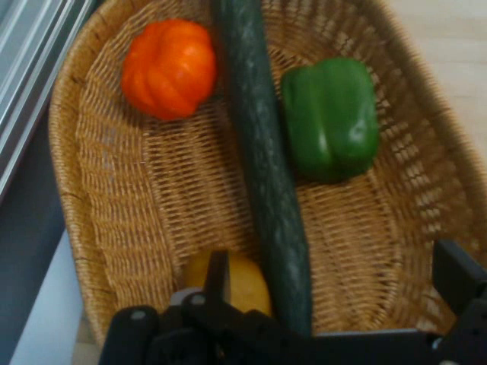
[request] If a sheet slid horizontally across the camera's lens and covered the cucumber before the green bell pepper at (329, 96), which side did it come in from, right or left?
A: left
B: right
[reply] A
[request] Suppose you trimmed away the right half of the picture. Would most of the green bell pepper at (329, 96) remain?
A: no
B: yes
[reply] A
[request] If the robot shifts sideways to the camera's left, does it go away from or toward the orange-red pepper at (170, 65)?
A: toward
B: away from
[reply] A
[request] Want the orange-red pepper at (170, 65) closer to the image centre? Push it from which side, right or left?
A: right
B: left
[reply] B
